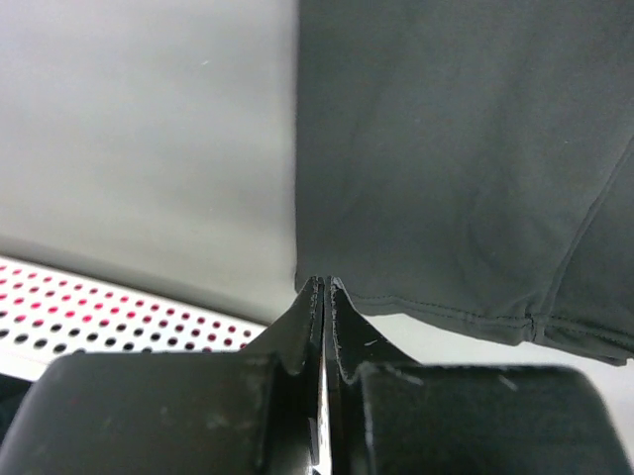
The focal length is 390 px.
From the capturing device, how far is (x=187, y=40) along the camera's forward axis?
0.531ft

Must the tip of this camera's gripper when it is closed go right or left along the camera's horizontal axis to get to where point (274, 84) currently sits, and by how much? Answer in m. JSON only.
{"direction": "left", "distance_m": 0.022}

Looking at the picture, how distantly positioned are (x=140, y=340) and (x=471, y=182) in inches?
8.41

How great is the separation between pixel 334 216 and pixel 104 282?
0.600 feet

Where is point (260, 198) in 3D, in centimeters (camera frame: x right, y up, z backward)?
(-3.4, 2.2, -21.2)

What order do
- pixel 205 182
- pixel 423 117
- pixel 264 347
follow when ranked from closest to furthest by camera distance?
pixel 264 347, pixel 423 117, pixel 205 182

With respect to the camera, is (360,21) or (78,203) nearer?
(360,21)

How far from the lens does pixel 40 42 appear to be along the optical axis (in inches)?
6.82

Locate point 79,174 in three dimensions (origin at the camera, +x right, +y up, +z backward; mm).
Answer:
(-140, 37, -222)

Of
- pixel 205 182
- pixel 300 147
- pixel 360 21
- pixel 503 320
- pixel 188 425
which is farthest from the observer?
pixel 503 320

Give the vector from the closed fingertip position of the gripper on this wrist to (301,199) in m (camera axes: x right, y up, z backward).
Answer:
(-0.012, 0.040, -0.057)

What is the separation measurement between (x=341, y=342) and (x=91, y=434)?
0.193ft

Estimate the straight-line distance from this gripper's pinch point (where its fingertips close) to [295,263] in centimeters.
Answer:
9.4

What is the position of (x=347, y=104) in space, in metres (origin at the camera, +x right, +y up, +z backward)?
(0.011, 0.058, -0.168)

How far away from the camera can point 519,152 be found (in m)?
0.169

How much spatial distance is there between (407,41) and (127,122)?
0.140m

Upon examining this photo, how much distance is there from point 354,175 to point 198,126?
0.080m

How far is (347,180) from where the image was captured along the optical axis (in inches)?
7.63

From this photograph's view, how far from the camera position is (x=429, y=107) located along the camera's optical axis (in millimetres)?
163

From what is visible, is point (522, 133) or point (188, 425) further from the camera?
point (522, 133)

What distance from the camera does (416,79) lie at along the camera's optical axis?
0.511ft

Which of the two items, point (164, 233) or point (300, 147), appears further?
point (164, 233)

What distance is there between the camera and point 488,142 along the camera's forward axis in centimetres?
16.9

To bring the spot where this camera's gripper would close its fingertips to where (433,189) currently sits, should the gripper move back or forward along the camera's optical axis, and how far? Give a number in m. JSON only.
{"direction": "forward", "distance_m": 0.041}

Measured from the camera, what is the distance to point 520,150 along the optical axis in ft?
0.554

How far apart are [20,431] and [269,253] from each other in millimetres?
209

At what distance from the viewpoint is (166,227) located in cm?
23.9
